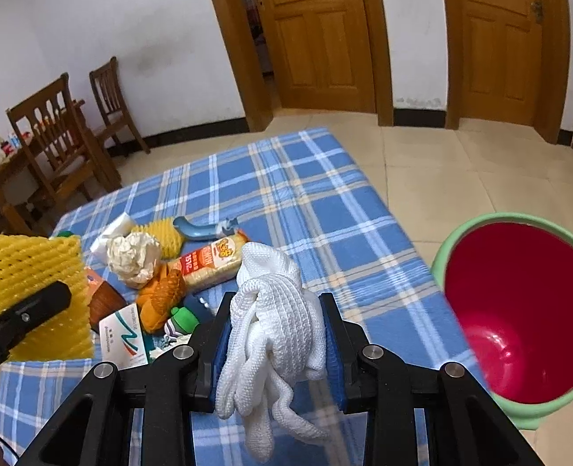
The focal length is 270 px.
Looking at the point at column 213, row 374 and the point at column 113, row 104, the camera sits closer to the point at column 213, row 374.
The point at column 211, row 396 lies at roughly 6 cm from the camera.
The camera sees the point at column 267, row 74 at a depth of 212 cm.
